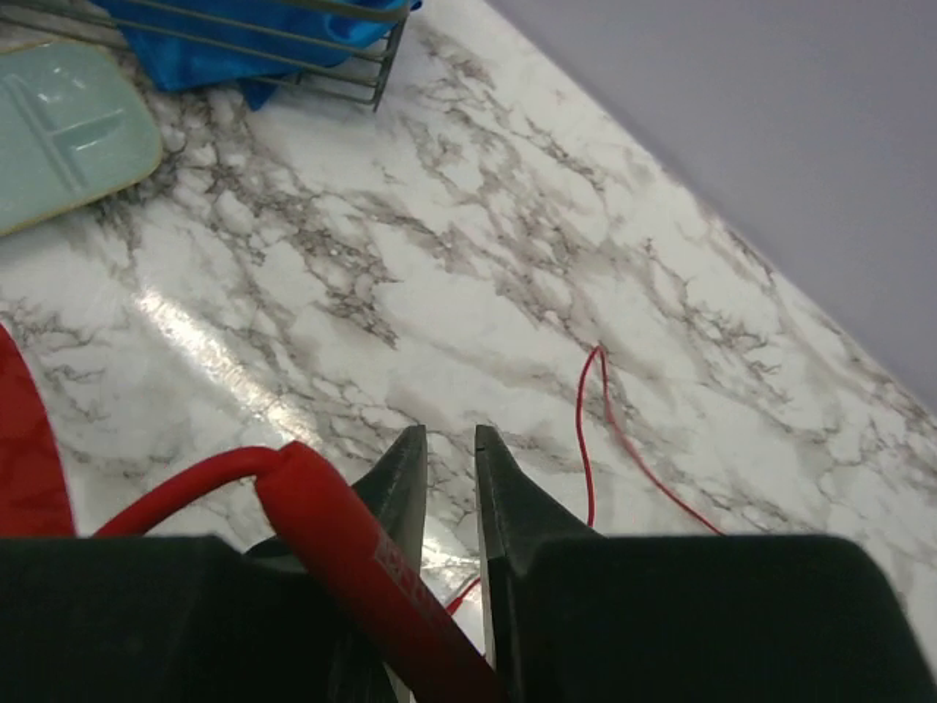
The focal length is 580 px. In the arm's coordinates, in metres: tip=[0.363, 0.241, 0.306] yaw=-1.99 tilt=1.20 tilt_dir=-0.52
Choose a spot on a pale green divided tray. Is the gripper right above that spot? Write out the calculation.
Pale green divided tray: pixel (79, 132)
Spot straight below the gripper: (364, 501)
Error right in the image ~ -0.227 m
Error up in the image ~ 0.266 m
Image right, in the arm's axes = (cos(yaw), sin(yaw)) = (cos(-1.99), sin(-1.99)) = (-0.407, -0.913)
Image up, in the arm's axes = (-sin(yaw), cos(yaw)) = (0.913, -0.407)
Move = error right * image right + error up * image up = -0.227 * (-0.407, -0.913) + 0.266 * (0.913, -0.407) = (0.335, 0.099) m
Target = tip + move = (0.363, 0.241) + (0.335, 0.099) = (0.698, 0.340) m
Distance to move = sqrt(0.335**2 + 0.099**2) = 0.349 m
Lined up (within 0.02 m)? 0.349 >= 0.02, so no
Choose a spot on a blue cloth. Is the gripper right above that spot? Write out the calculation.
Blue cloth: pixel (177, 62)
Spot straight below the gripper: (364, 501)
Error right in the image ~ -0.161 m
Error up in the image ~ 0.321 m
Image right, in the arm's axes = (cos(yaw), sin(yaw)) = (cos(-1.99), sin(-1.99)) = (-0.407, -0.913)
Image up, in the arm's axes = (-sin(yaw), cos(yaw)) = (0.913, -0.407)
Move = error right * image right + error up * image up = -0.161 * (-0.407, -0.913) + 0.321 * (0.913, -0.407) = (0.359, 0.016) m
Target = tip + move = (0.363, 0.241) + (0.359, 0.016) = (0.722, 0.257) m
Distance to move = sqrt(0.359**2 + 0.016**2) = 0.359 m
Lined up (within 0.02 m)? 0.359 >= 0.02, so no
